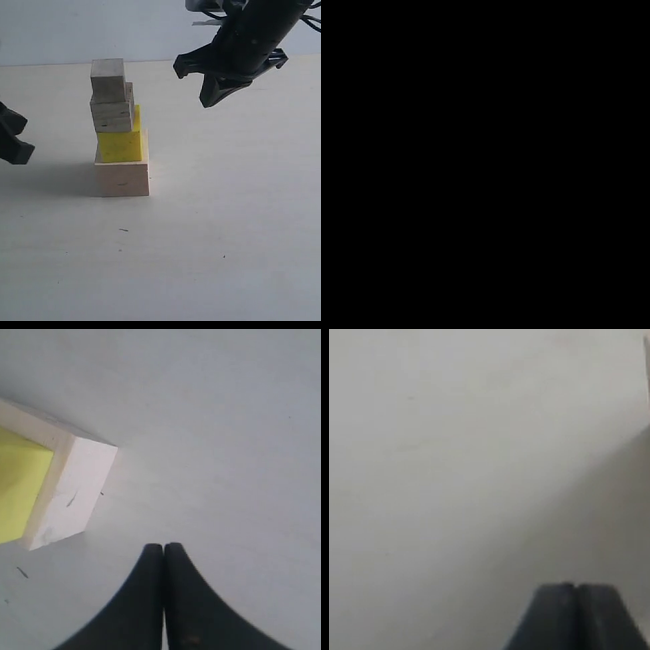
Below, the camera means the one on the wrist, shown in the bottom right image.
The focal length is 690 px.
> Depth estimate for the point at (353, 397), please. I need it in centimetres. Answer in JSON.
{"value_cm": 36.1}
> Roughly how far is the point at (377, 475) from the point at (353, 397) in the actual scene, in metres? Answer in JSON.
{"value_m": 0.046}
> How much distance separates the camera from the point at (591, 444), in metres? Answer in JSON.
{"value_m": 0.320}
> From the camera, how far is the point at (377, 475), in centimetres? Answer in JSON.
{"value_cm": 34.2}
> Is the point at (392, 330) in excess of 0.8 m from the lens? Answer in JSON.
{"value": false}
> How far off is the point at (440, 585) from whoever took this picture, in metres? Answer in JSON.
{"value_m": 0.316}
